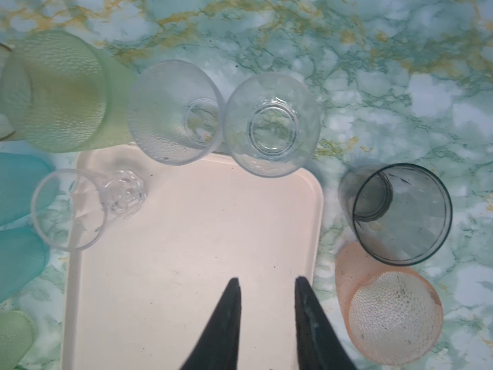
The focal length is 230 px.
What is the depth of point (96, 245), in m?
0.263
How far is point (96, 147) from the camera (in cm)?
17.2
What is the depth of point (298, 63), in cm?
24.3
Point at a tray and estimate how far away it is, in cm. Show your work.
Position in the image: (222, 223)
Edges: (71, 255), (312, 274)
Size in pixels = sqrt((312 - 71)^2 + (274 - 255)^2) = 242 px
True size ≈ 27.1 cm
Depth = focal length * true size / size in pixels = 230 * 27.1 / 242 = 25.8 cm
